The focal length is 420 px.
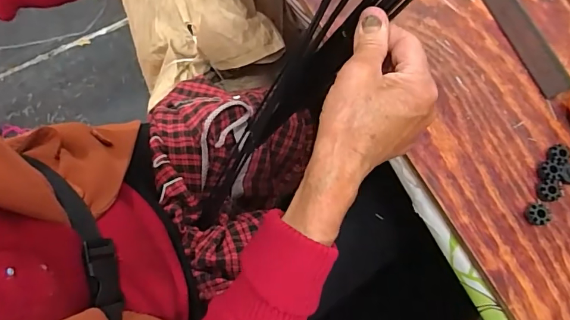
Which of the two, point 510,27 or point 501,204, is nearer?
point 501,204

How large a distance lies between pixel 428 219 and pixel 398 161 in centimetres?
6.2

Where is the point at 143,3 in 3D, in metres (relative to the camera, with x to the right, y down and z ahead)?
(-0.336, -0.371, 1.002)

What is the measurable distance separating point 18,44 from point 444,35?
126.1 centimetres

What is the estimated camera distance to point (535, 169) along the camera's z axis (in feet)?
1.305

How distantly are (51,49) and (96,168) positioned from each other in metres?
1.030

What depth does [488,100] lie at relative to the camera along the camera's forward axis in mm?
415

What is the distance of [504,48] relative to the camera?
429mm

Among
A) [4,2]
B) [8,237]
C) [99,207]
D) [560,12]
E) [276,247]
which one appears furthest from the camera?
[560,12]

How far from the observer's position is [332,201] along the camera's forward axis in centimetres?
27.1

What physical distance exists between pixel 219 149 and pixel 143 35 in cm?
63.5

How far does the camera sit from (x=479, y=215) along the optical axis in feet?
1.264

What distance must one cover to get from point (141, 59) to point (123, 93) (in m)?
0.210

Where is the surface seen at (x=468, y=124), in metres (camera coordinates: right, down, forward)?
(0.177, -0.035, 0.408)

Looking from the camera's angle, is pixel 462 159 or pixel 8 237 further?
pixel 462 159

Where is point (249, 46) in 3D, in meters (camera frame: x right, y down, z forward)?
(-0.066, -0.208, 0.772)

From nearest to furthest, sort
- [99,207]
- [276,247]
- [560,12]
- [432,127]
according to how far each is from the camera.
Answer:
[276,247] < [99,207] < [432,127] < [560,12]

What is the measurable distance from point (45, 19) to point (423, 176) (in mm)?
1266

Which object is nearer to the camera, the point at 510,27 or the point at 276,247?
the point at 276,247

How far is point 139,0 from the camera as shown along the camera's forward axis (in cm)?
102.6

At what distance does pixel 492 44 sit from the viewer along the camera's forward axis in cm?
43.0

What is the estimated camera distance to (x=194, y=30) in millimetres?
901

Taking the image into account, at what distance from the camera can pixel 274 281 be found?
0.267 meters
